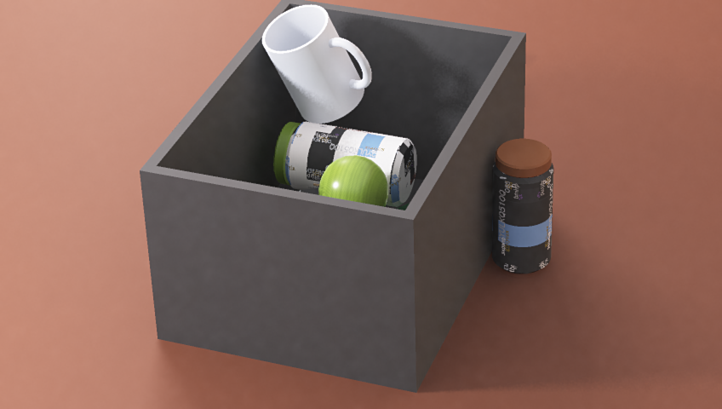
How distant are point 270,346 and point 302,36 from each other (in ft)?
1.31

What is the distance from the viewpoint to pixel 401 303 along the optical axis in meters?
2.03

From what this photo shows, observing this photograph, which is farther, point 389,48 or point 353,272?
point 389,48

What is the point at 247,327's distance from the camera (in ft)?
6.97

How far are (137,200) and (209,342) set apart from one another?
1.040 ft

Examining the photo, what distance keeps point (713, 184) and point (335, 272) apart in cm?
58.8

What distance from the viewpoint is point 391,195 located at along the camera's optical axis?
88.97 inches

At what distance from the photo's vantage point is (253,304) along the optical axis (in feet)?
6.90

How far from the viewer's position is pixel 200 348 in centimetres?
216.4

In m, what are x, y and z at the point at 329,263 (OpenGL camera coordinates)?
(-0.032, -0.061, -2.035)

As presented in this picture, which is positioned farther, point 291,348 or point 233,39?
point 233,39

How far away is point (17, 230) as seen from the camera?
2.36 metres

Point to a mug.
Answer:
[316,64]

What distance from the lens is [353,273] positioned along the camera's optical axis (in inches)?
79.95

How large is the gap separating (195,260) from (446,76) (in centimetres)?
41.8

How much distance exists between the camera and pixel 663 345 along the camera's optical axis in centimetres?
214.4

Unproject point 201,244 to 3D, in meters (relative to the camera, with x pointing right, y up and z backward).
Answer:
(-0.167, -0.042, -2.082)
